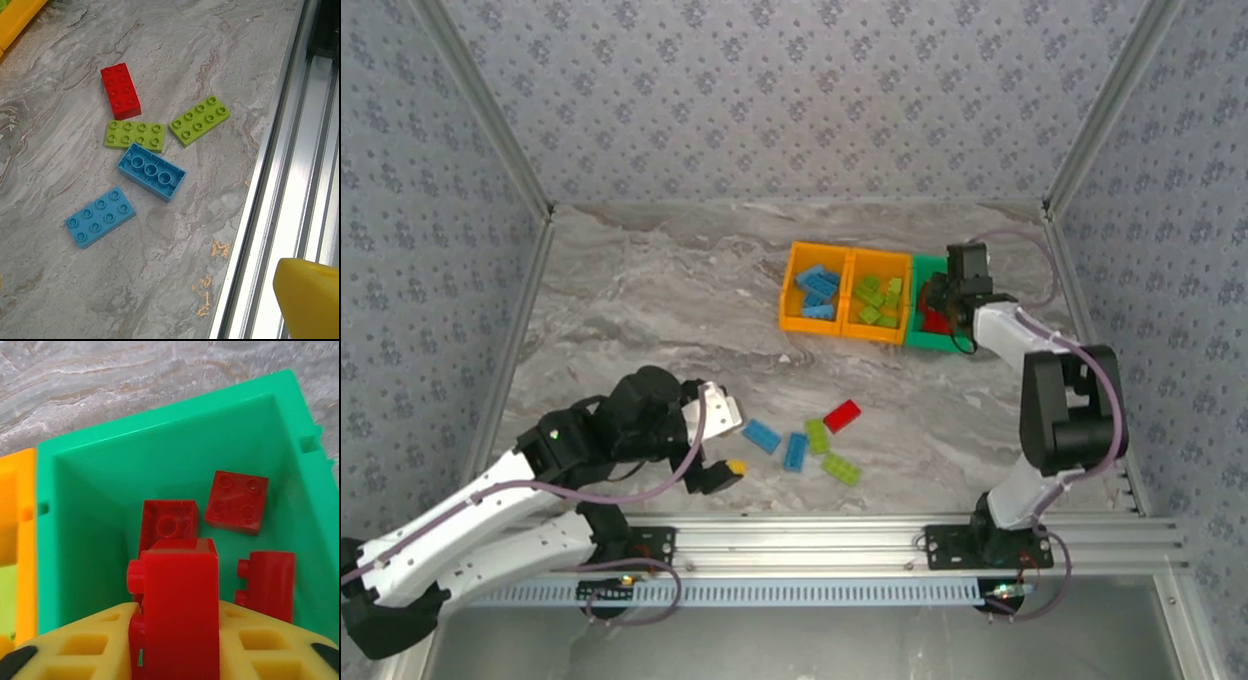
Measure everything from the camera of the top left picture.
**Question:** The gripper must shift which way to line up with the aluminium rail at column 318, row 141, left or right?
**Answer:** Right.

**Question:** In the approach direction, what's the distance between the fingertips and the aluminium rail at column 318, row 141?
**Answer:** 8.4 in.

